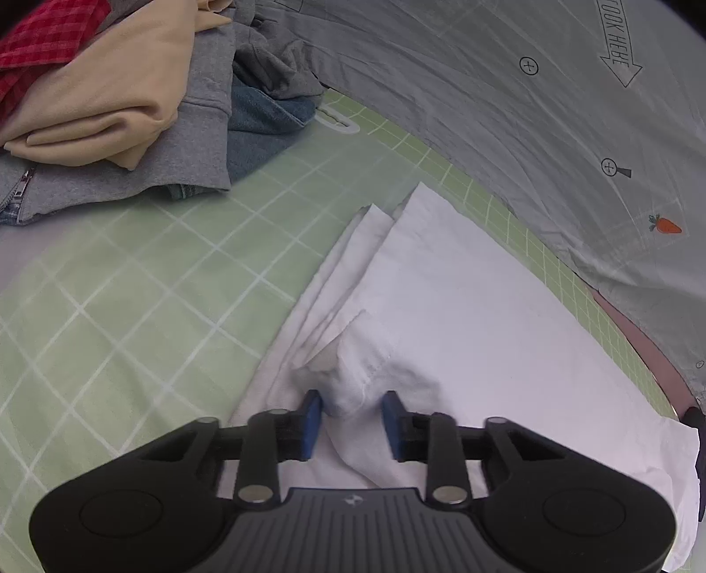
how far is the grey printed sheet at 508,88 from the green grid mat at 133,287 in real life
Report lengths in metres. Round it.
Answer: 0.51 m
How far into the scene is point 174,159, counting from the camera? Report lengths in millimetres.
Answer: Close to 188 mm.
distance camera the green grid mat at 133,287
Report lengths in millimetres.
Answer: 167 mm from the camera.
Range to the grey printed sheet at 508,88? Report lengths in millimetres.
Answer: Estimated at 346 mm.
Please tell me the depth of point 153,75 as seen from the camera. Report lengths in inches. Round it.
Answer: Maybe 6 in.
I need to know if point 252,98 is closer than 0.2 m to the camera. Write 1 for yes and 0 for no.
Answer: 0
